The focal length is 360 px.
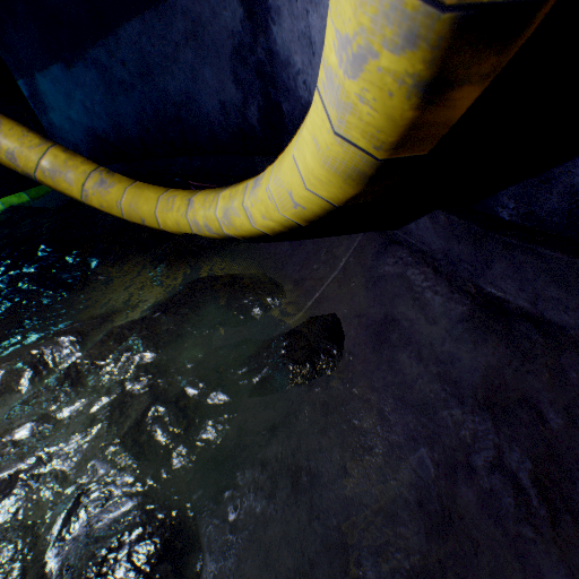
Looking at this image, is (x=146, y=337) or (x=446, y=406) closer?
(x=446, y=406)

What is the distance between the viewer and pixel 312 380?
1.56 meters

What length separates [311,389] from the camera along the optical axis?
5.02ft

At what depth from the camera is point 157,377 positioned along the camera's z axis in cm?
181

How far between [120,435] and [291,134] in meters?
2.62

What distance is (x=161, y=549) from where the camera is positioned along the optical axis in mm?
1137

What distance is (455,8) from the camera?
1.64 ft

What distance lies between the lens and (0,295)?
2937mm

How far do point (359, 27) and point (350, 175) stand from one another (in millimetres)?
557

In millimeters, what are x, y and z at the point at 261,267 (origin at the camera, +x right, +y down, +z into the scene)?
(-186, -164, 2587)

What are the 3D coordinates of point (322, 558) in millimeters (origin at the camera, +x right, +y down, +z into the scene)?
(98, 732, 1051)

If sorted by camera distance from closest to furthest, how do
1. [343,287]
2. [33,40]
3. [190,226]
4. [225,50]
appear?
[343,287]
[190,226]
[225,50]
[33,40]

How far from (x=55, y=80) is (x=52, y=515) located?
6.78 m

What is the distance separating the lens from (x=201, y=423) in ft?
5.09

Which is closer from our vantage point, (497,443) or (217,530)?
(497,443)

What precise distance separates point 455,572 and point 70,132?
25.5 ft

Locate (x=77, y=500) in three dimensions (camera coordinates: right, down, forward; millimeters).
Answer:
(-697, 695, 1327)

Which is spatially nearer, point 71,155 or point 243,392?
point 243,392

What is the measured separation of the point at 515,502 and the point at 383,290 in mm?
922

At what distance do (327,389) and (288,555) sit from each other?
554 mm

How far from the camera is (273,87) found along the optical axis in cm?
304

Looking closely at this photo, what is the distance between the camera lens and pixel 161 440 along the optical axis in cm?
151

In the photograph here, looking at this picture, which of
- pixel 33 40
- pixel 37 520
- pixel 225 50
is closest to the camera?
pixel 37 520
